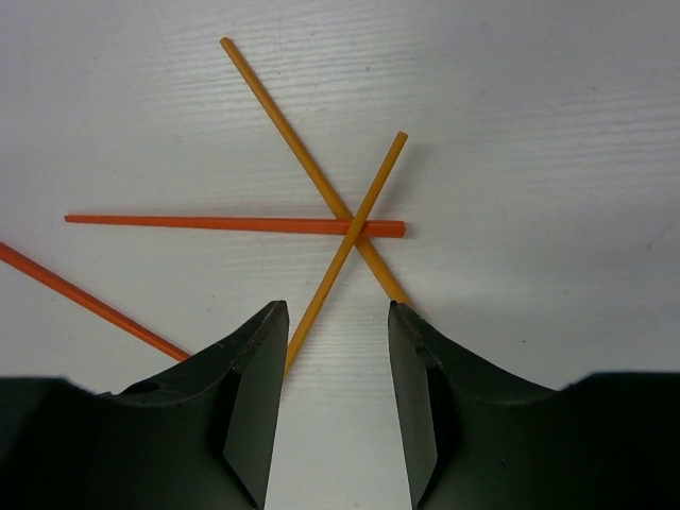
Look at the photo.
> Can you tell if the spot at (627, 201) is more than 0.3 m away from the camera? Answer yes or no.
no
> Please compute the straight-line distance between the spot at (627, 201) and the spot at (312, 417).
0.177 m
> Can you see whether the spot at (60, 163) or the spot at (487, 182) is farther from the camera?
The farther one is the spot at (60, 163).
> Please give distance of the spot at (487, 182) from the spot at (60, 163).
The distance is about 0.221 m.
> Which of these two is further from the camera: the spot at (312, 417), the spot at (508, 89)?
My answer is the spot at (312, 417).
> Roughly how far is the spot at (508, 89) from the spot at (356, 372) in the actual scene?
Somewhere around 0.145 m.
